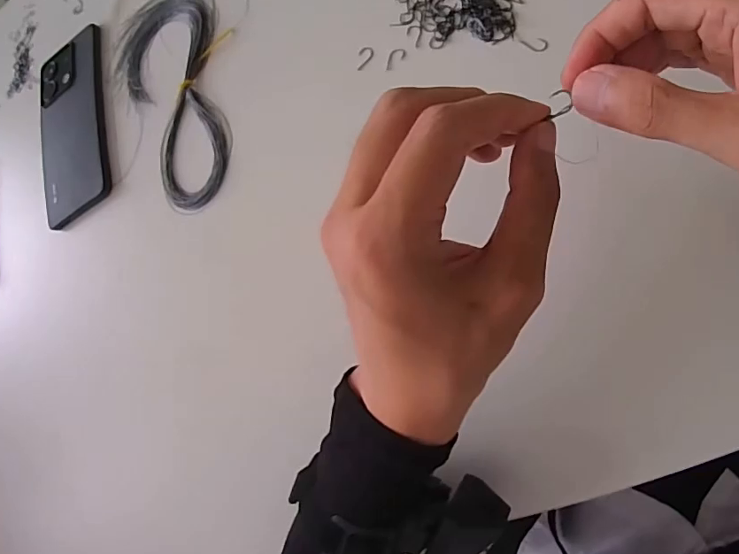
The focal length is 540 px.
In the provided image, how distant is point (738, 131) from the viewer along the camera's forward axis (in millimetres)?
134

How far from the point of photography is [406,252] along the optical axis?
0.535 feet

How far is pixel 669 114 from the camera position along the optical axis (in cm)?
14.6

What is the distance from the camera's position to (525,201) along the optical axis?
0.598 ft

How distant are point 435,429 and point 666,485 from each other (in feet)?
0.981

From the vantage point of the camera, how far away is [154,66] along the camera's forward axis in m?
0.368

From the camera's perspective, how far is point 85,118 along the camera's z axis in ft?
1.250

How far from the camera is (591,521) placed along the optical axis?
0.395 meters

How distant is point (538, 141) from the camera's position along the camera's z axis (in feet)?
0.593

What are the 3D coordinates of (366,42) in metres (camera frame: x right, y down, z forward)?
(-0.007, -0.145, 0.316)

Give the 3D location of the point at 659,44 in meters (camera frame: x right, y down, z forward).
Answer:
(0.105, -0.092, 0.172)

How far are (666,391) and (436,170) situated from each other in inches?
7.63

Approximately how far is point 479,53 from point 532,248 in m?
0.163

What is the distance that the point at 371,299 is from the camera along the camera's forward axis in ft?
0.576

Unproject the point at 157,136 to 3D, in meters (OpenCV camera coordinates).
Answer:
(-0.158, -0.100, 0.365)
